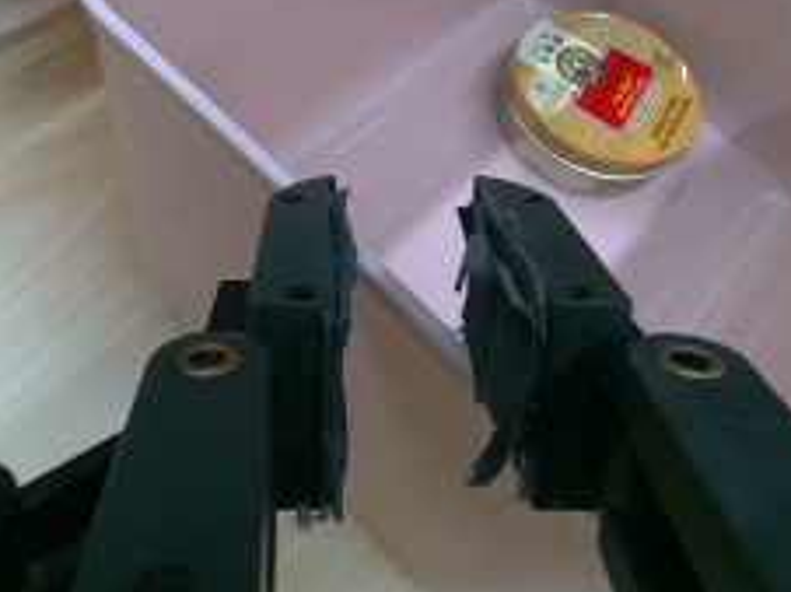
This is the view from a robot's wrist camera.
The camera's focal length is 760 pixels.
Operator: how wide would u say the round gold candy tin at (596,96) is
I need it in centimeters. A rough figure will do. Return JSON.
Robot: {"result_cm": 7}
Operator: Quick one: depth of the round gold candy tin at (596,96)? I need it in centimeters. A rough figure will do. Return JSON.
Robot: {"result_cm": 26}
